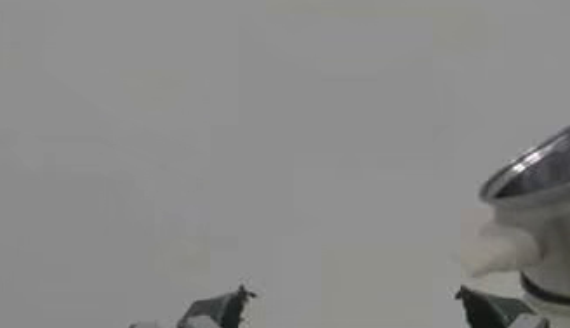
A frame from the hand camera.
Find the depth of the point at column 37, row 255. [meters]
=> 0.690 meters.
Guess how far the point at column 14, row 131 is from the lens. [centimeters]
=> 68.5 centimeters.
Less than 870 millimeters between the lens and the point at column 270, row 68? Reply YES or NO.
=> YES.
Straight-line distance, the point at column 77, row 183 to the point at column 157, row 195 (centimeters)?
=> 9.4 centimeters.
